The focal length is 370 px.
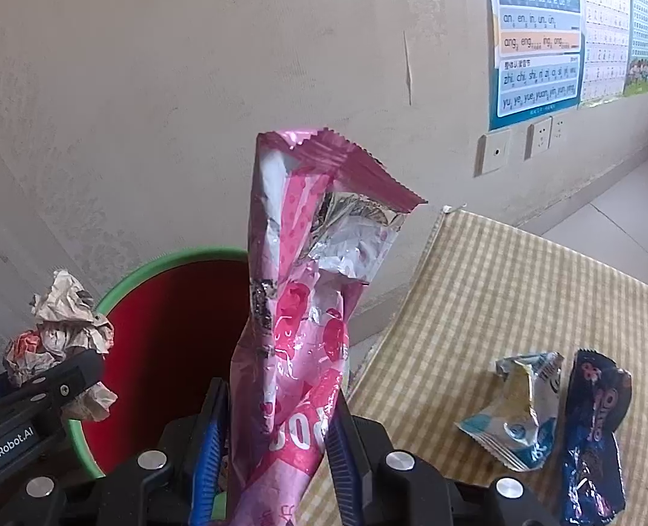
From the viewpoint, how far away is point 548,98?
2.160 ft

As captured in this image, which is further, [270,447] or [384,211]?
[384,211]

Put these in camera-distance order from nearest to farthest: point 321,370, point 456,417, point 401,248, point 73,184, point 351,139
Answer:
1. point 321,370
2. point 456,417
3. point 73,184
4. point 351,139
5. point 401,248

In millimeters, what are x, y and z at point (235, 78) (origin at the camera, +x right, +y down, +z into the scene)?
(-92, -211, 377)

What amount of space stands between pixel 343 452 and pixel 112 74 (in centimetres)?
39.6

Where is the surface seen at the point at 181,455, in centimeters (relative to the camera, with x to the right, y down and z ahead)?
(-3.2, 4.4, 7.3)

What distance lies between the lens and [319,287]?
0.361ft

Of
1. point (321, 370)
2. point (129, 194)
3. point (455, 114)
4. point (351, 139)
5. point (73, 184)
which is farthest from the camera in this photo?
point (455, 114)

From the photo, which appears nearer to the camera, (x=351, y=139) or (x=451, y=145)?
(x=351, y=139)

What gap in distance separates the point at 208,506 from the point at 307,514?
0.538 ft

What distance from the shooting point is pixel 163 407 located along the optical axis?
1.268 ft

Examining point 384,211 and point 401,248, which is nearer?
point 384,211

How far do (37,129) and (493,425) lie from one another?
0.48m

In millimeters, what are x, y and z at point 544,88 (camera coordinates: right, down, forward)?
(481, -380, 631)

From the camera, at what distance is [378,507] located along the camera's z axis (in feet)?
0.21

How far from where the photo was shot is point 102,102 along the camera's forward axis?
0.32 metres

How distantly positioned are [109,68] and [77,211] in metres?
0.17

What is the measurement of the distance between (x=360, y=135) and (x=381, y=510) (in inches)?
19.80

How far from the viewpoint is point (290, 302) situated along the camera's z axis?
0.337ft

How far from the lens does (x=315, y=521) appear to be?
192mm

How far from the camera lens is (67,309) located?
15.8 cm

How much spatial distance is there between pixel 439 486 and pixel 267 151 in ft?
0.29

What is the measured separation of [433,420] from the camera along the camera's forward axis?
0.767 feet
